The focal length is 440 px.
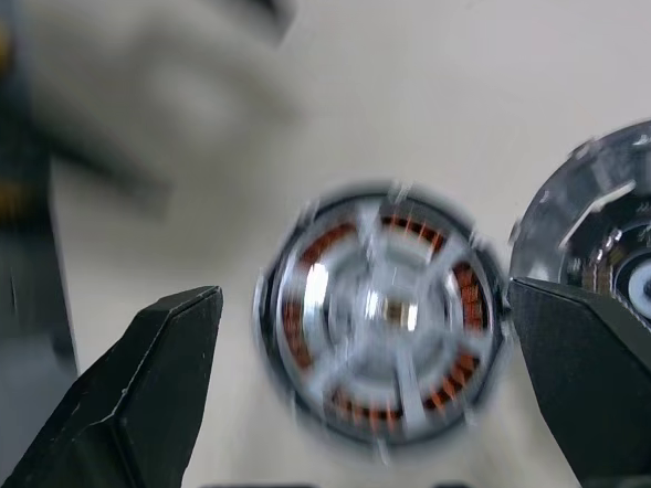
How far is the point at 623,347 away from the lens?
0.220ft

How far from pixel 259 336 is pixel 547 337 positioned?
9.6 centimetres

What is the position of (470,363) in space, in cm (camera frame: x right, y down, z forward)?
(4.8, 4.0, 14.5)

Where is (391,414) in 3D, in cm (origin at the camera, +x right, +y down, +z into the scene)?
(2.1, 5.5, 14.0)

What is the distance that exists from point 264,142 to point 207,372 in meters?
0.114

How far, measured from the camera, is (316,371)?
142 mm

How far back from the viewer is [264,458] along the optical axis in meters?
0.141

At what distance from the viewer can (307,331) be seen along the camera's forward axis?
0.479ft

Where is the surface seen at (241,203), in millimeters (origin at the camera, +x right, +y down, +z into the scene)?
(-33, -16, 172)

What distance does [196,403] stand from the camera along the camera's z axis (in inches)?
3.33

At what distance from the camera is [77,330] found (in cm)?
15.4

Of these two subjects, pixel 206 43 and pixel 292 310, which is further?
pixel 206 43

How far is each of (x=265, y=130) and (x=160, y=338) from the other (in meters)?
0.131

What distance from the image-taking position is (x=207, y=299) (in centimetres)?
9.2

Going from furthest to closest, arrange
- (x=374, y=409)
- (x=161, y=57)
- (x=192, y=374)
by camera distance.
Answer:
(x=161, y=57) → (x=374, y=409) → (x=192, y=374)

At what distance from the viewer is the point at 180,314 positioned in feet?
0.255

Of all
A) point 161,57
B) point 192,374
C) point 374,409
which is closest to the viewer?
point 192,374

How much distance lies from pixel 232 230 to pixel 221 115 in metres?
0.051

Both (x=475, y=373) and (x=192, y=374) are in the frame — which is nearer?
(x=192, y=374)

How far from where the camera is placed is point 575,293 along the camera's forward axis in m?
0.083

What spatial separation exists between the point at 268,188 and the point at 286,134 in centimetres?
2.7

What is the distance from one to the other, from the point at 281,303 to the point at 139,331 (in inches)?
3.16

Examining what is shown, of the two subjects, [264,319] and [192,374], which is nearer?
[192,374]
